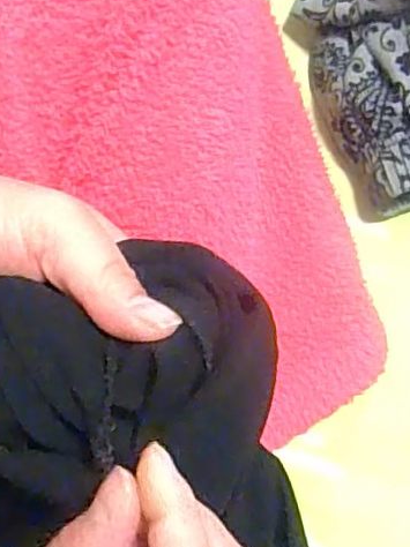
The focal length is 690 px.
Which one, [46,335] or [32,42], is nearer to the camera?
[46,335]

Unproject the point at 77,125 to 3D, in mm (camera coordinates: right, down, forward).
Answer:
(-59, -70, 319)

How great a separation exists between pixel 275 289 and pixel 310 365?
46 millimetres

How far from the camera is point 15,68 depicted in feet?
0.945

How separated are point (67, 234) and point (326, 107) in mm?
289

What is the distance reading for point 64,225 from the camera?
0.227 m

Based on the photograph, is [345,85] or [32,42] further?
[345,85]

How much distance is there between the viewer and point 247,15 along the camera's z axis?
1.072ft

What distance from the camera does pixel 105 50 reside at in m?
0.298

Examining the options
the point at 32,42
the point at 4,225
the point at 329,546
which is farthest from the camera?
the point at 329,546

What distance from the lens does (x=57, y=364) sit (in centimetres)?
23.0

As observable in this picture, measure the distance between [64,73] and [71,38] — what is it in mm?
16

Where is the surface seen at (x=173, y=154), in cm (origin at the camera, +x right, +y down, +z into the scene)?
(-1.5, -5.6, 31.7)

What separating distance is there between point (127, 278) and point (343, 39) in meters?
0.301

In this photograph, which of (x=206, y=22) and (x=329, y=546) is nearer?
(x=206, y=22)

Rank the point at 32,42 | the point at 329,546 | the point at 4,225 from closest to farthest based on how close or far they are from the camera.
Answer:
the point at 4,225 → the point at 32,42 → the point at 329,546

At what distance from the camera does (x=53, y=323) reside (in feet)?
0.753

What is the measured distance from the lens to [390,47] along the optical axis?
16.60 inches

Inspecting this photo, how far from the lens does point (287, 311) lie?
39.2 cm

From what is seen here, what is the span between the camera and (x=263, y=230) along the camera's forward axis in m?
0.395

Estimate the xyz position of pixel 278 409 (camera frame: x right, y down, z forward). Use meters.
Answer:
(0.041, 0.074, 0.390)

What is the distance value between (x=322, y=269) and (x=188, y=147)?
115mm

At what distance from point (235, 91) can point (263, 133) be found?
6.3cm
